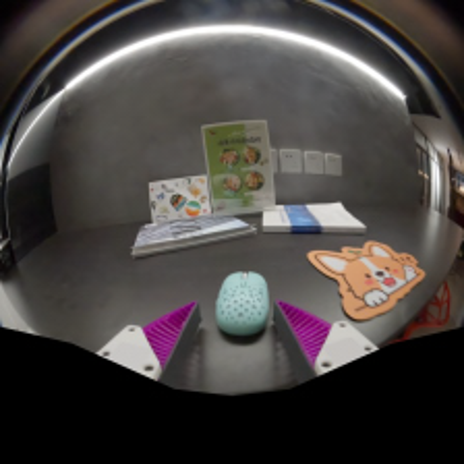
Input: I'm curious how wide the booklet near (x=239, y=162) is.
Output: 20.2 centimetres
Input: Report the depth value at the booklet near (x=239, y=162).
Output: 55.1 centimetres
